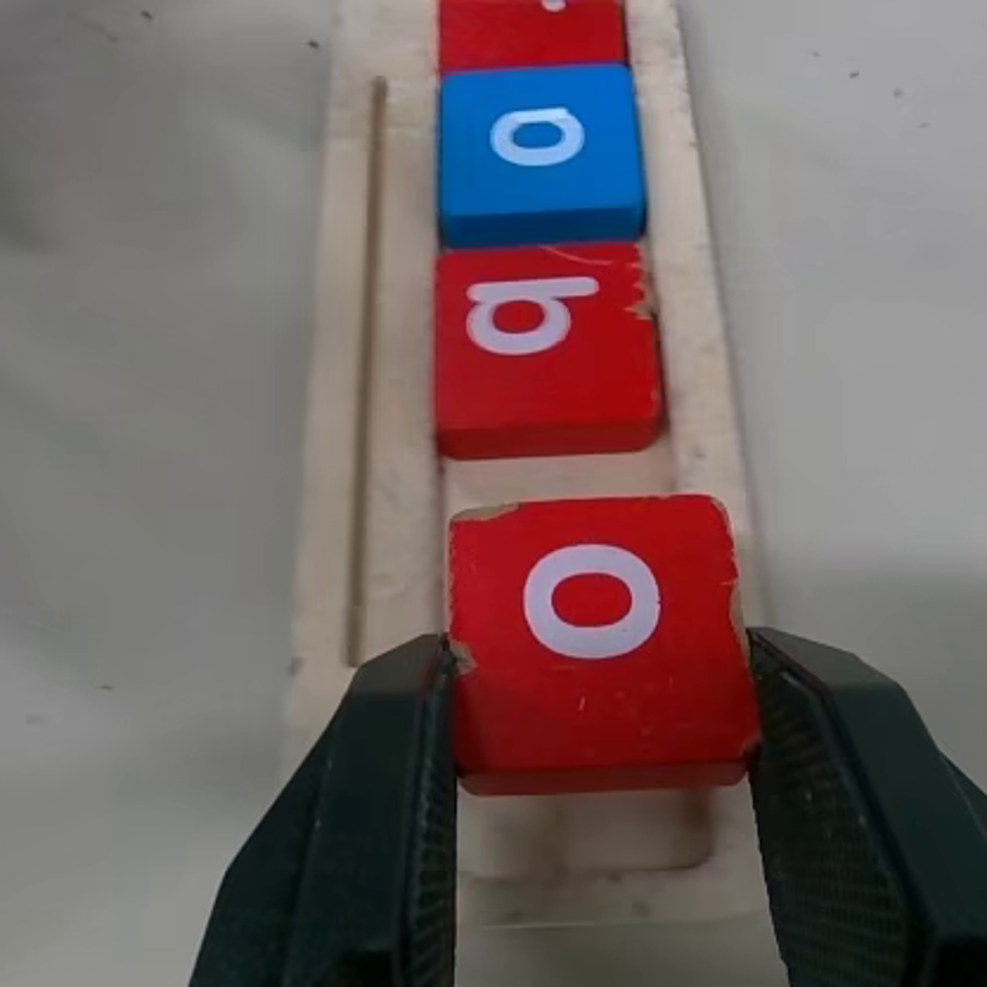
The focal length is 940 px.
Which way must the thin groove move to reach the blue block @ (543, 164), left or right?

right

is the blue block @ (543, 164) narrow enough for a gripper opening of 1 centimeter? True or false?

False

